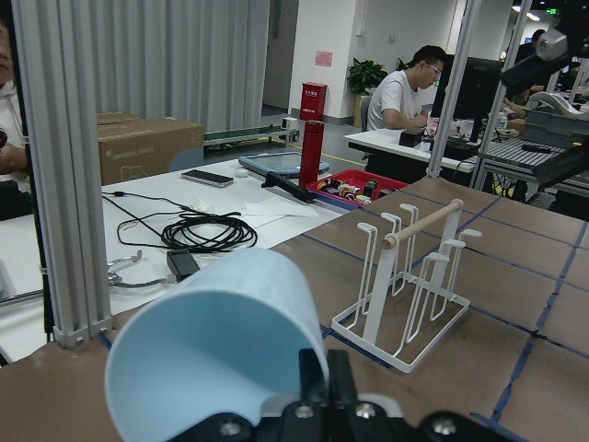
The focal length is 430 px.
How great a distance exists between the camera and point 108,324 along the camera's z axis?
1.850ft

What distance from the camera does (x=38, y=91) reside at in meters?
0.413

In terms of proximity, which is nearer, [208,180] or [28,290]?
[28,290]

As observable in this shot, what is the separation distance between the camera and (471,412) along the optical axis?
0.518 meters

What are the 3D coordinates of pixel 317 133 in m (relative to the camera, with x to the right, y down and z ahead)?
(0.067, -0.282, 1.358)

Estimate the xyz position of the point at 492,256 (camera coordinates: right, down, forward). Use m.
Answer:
(0.429, 0.074, 0.935)

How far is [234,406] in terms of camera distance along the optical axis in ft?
0.626

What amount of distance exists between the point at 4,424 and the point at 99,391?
0.092m

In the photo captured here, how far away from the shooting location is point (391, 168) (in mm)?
2192

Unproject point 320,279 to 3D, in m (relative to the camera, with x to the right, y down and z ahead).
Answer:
(0.043, 0.102, 0.767)

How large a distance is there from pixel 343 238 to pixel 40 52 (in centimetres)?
66.0

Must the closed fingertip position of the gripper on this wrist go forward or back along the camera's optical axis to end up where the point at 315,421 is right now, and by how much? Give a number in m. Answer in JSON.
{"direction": "back", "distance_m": 0.051}

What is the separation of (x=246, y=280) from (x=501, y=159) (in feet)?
6.295

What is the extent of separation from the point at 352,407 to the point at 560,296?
0.845 meters

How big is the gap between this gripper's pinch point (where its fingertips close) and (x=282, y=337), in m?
0.052

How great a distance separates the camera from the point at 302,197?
132.3 cm

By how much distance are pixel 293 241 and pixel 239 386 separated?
0.695 metres

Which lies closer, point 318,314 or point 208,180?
point 318,314

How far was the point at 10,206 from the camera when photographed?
1027 mm

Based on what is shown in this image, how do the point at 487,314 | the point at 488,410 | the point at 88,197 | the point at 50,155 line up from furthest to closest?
the point at 487,314, the point at 488,410, the point at 88,197, the point at 50,155

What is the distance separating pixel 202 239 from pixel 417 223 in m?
0.577

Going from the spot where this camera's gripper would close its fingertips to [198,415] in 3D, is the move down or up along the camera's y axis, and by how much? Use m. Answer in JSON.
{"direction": "down", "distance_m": 0.025}

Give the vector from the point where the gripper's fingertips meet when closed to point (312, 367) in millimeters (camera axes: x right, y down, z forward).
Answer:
(-7, -9, -17)

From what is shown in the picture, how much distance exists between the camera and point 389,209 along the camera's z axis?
3.709ft

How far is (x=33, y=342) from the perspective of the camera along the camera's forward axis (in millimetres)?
650

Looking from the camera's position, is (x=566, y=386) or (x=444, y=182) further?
(x=444, y=182)

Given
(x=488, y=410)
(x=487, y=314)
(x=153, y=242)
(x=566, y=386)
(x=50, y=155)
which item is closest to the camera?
(x=50, y=155)
